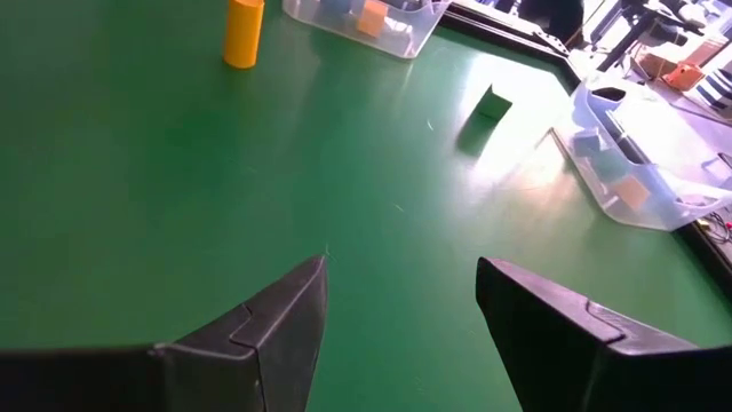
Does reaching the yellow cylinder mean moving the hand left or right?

left

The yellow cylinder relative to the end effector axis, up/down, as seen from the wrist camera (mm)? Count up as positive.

88

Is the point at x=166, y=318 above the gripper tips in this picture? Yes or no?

No

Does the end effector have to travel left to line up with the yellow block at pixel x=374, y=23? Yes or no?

Yes

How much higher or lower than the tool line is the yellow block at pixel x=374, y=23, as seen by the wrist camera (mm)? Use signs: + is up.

107

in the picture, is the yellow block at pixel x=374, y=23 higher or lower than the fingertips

Higher

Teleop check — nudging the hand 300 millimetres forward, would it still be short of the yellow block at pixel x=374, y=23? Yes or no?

Yes

